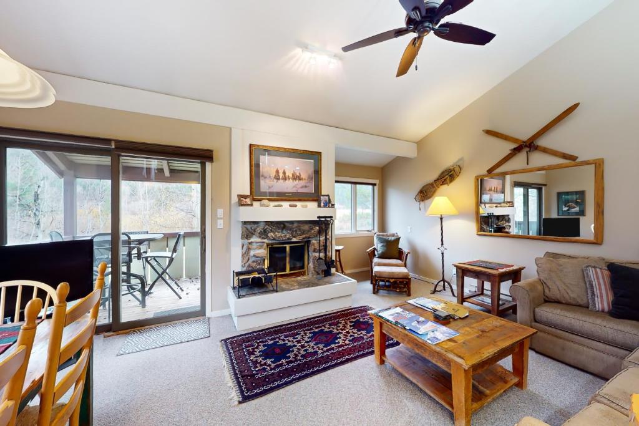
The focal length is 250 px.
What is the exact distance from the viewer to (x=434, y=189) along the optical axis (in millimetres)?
4426

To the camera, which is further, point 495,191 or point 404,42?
point 495,191

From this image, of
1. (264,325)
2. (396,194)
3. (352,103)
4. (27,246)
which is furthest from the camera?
(396,194)

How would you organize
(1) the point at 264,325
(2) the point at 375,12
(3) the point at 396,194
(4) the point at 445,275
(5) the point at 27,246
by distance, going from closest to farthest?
(5) the point at 27,246 → (2) the point at 375,12 → (1) the point at 264,325 → (4) the point at 445,275 → (3) the point at 396,194

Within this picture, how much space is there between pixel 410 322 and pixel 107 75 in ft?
12.6

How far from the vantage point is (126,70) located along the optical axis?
2598mm

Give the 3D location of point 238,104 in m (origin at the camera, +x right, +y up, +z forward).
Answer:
(-1.08, 1.45, 3.30)

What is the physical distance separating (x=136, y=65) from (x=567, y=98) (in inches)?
193

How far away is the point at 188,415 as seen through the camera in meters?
1.70

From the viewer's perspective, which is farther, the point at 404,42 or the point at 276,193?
the point at 276,193

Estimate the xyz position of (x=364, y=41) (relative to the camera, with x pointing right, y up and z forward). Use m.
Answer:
(0.36, 1.37, 1.97)

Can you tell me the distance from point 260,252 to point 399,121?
3.09 metres

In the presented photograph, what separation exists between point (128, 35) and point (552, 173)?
16.0 ft

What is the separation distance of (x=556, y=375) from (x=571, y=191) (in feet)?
6.83

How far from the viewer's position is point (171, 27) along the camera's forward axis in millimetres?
2283

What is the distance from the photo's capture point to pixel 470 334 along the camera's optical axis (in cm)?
182

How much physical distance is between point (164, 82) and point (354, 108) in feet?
8.07

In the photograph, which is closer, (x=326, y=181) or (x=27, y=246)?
(x=27, y=246)

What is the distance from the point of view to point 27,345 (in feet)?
2.31

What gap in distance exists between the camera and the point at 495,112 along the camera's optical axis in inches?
144

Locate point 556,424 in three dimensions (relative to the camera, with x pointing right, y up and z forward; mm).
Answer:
(1518, -1356, 1585)

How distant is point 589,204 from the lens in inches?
110

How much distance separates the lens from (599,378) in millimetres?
2014
